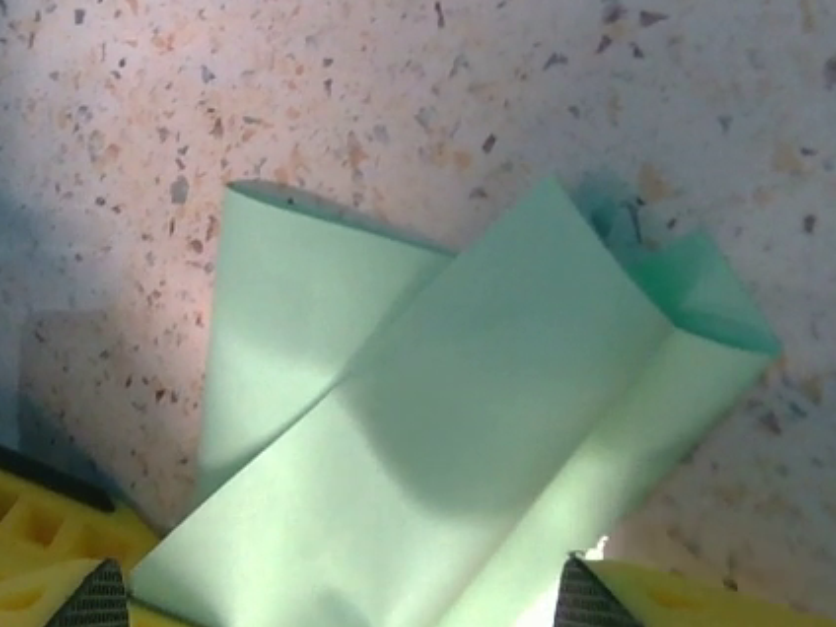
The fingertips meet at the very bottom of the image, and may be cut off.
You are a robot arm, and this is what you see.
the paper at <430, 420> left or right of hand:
Right.
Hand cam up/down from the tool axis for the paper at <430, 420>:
Up.
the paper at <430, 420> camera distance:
4in.
